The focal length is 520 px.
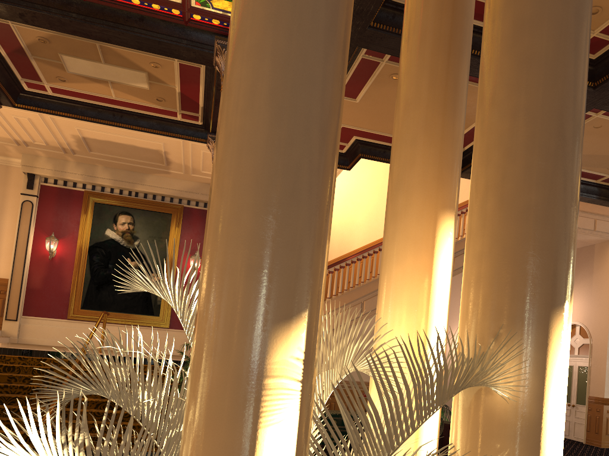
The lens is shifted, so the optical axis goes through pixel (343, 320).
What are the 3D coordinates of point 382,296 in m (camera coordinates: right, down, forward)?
(0.17, -0.11, 2.44)

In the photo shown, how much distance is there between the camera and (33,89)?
9288 millimetres

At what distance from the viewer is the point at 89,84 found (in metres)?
8.92

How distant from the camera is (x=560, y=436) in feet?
5.14

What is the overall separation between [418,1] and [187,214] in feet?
42.7

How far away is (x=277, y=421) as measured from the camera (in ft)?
4.29

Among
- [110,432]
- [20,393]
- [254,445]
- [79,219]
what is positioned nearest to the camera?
[254,445]

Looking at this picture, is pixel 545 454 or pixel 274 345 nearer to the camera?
pixel 274 345

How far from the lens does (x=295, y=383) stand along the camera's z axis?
4.41 ft

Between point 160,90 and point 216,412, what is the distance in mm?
9222

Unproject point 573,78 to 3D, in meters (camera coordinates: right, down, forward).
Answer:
(0.70, -0.75, 1.60)

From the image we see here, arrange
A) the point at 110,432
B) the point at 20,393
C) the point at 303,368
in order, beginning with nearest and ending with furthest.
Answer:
the point at 303,368
the point at 110,432
the point at 20,393

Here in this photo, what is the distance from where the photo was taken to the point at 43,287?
13.4m

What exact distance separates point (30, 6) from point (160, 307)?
856 cm

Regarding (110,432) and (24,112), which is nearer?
(110,432)

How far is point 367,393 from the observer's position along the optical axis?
5.51 ft

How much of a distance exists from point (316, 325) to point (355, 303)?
1068cm

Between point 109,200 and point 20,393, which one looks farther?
point 109,200

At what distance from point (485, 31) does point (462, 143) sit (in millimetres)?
751

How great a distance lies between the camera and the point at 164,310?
14.2 meters

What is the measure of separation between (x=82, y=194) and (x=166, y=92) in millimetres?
6142

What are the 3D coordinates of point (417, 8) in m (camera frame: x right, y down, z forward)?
(0.32, -1.50, 2.48)

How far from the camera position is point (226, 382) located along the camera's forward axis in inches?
50.8
